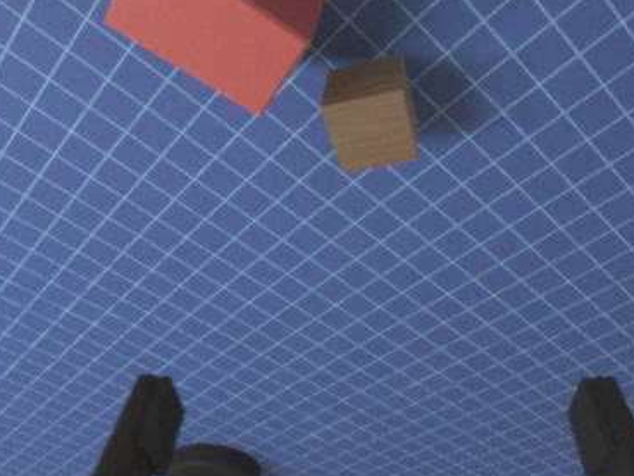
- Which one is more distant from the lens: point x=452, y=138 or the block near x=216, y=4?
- Point x=452, y=138 is deeper.
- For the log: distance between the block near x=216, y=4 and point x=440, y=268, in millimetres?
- 210 mm
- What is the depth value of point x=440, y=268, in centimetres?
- Roughly 33.0 cm from the viewpoint.
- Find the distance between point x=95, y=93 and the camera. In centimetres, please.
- About 27.6 cm from the camera.
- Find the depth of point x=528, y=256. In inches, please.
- Its depth is about 12.4 in.
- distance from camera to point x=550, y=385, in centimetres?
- Depth: 40.2 cm.
